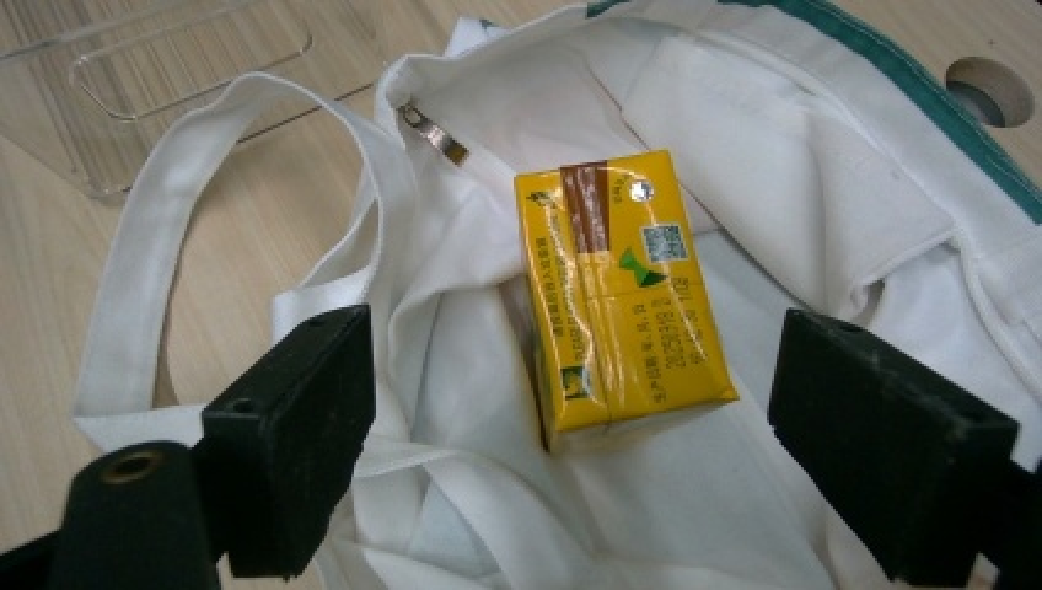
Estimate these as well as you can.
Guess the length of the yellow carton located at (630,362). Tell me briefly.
The actual length of the yellow carton located at (630,362) is close to 6.1 cm.
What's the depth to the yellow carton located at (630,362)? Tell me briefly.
Measured from the camera, the yellow carton located at (630,362) is 11.6 cm away.
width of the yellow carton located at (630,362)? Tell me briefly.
Measured across, the yellow carton located at (630,362) comes to 3.8 cm.
